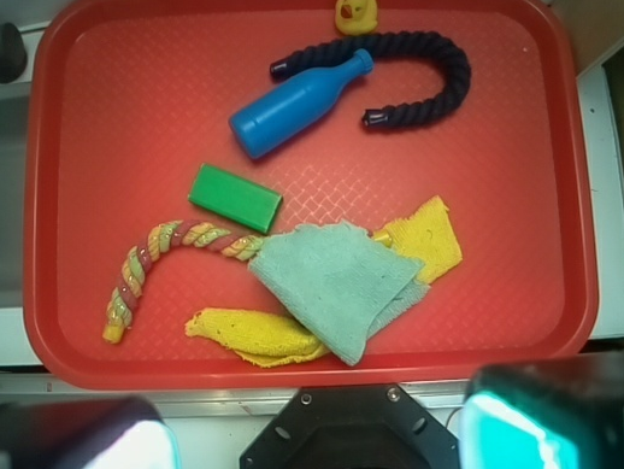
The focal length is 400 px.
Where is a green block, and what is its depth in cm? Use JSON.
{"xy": [235, 197], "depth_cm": 28.1}
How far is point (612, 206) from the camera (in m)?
0.300
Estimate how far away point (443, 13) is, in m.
0.306
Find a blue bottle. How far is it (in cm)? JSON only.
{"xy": [295, 101], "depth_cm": 27.4}
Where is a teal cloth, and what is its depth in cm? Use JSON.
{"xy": [335, 285], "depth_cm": 26.0}
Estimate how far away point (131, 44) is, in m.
0.297
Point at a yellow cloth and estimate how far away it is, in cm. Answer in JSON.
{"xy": [258, 334], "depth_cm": 27.4}
